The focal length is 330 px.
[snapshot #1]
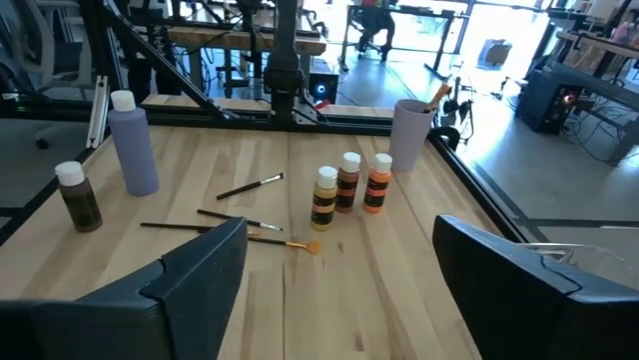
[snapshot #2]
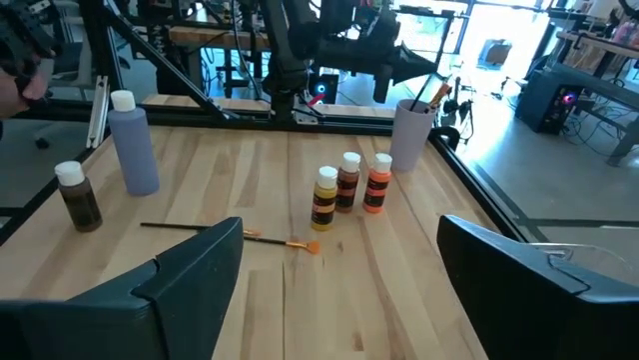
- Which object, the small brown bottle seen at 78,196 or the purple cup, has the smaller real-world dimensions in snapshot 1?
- the small brown bottle
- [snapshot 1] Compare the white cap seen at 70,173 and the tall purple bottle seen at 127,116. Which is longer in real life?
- the tall purple bottle
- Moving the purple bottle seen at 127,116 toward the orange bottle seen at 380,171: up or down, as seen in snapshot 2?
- down
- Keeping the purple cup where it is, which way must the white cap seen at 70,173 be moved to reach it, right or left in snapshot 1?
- right
